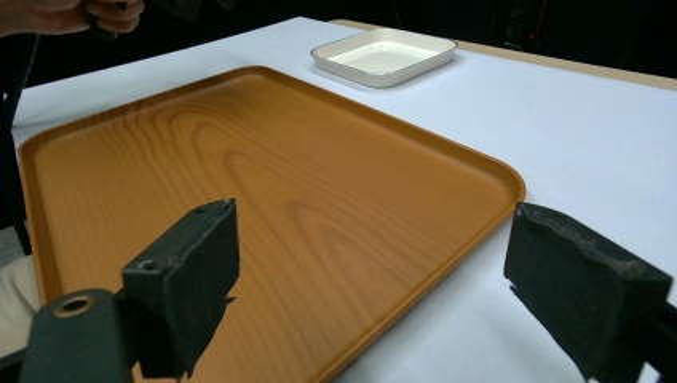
distance camera point column 312, row 260
200 millimetres
Kindly provide the distance between point column 312, row 260 and point column 329, row 47.
371 millimetres
Give me the depth of point column 216, row 305.
80 millimetres
For this photo, is point column 570, row 39 or point column 299, row 276 closer to the camera?
point column 299, row 276
Please report the distance between the lens and point column 441, row 192.
238 millimetres
Which of point column 162, row 361 and point column 329, row 47 is the camera farther from?
point column 329, row 47
